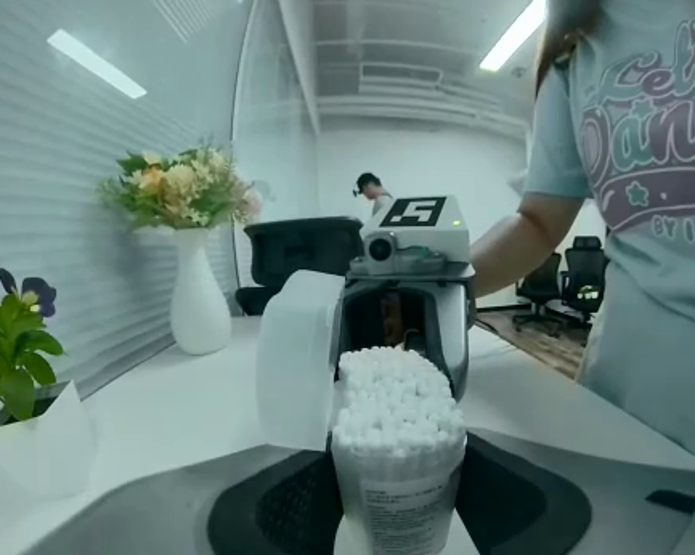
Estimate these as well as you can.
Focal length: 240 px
Comparing pixel [424, 124] with pixel [424, 98], the nearer to the camera is pixel [424, 98].
From the look of it, the cotton swab container located at [394, 453] is 5 cm from the camera.
Seen from the camera, pixel [551, 382] lies at a depth of 18 cm.
The 3D distance between pixel [424, 124] and pixel [551, 382] comes to 341 cm.
Pixel [244, 372] appears at a camera distance of 29 cm.
